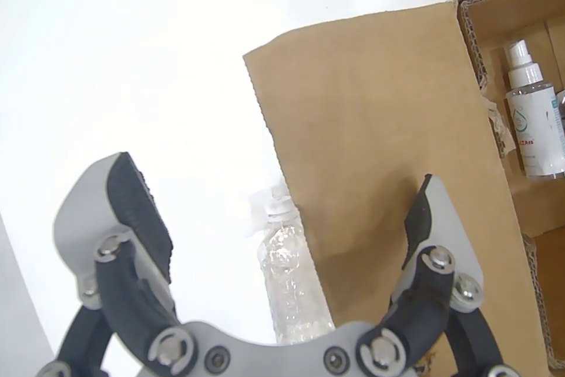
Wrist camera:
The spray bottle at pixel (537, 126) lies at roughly 26 cm from the camera.
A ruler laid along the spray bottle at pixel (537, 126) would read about 14 cm.
